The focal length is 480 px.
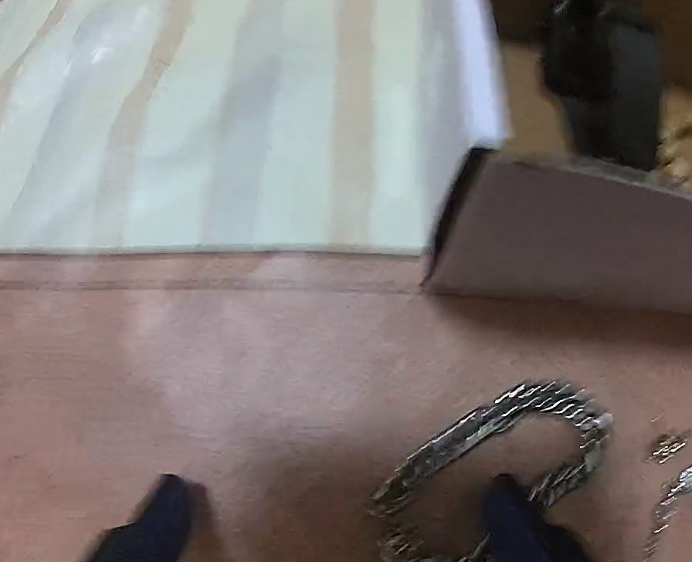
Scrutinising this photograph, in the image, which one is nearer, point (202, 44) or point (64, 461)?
point (64, 461)

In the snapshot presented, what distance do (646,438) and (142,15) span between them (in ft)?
0.842

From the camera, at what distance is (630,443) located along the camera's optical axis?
116 mm

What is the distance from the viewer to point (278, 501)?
0.371 ft

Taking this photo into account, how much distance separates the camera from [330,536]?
110 millimetres

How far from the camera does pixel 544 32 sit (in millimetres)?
154

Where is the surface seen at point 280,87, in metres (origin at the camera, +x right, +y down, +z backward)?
(-0.023, -0.070, -0.158)

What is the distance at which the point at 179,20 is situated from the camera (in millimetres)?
175

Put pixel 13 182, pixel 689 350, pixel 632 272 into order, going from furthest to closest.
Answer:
pixel 13 182, pixel 689 350, pixel 632 272

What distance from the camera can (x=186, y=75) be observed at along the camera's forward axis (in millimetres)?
162

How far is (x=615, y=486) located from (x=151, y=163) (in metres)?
0.178

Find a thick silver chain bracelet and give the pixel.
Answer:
(494, 462)

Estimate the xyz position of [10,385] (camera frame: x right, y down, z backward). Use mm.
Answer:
(-108, 30, -122)

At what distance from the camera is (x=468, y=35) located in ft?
0.251

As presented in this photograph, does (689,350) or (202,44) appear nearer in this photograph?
(689,350)

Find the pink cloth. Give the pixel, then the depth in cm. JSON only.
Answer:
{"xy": [179, 415], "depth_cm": 12.0}

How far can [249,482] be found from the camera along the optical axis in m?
0.114

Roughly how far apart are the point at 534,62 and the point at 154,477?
0.196 meters

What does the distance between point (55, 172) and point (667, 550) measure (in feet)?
0.806
